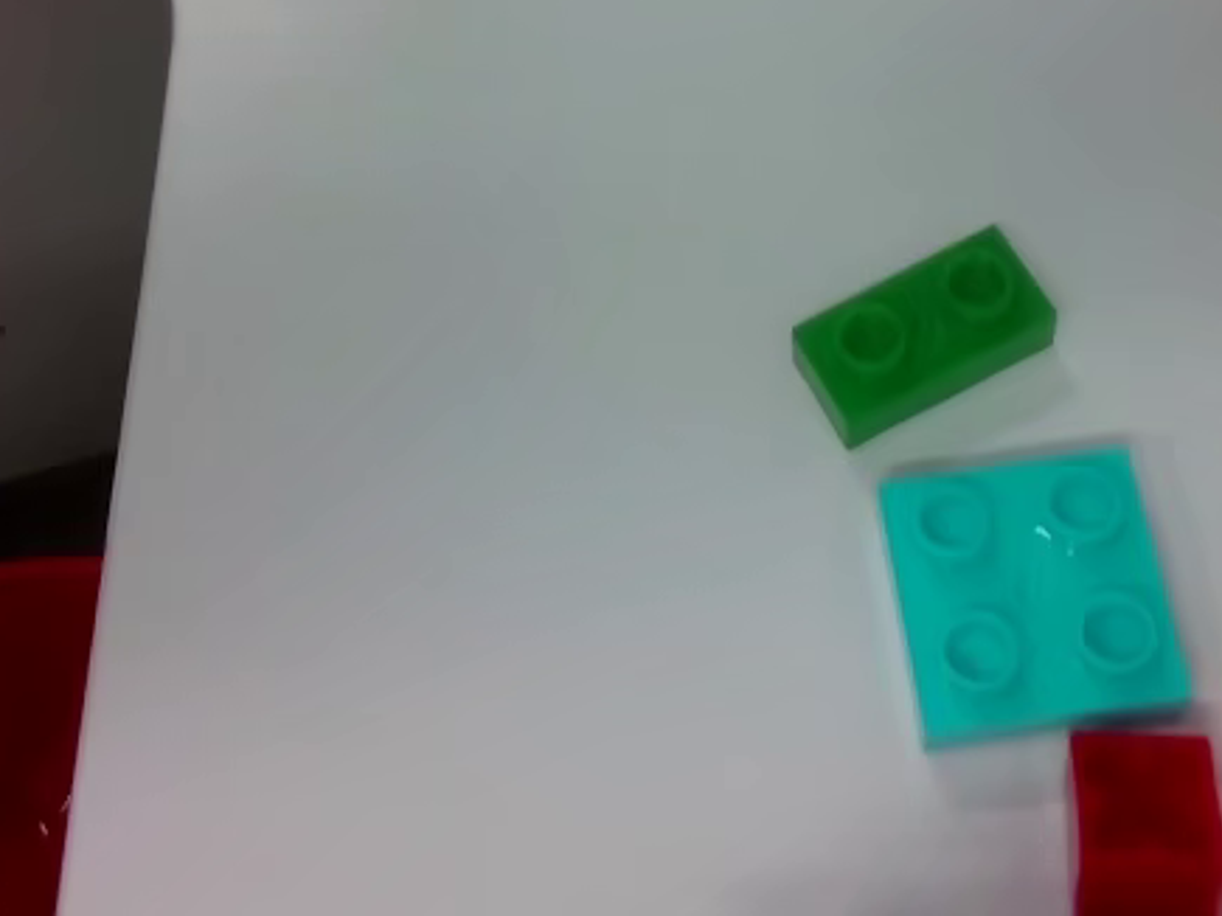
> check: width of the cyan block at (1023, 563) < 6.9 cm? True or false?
True.
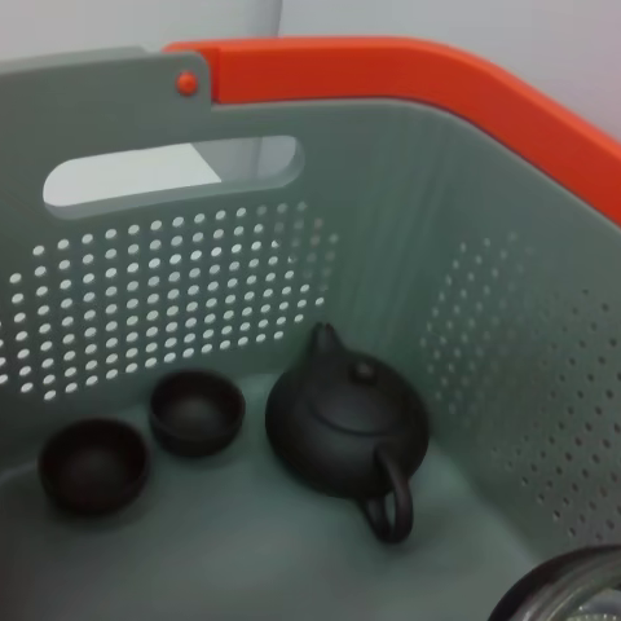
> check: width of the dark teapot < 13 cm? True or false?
True.
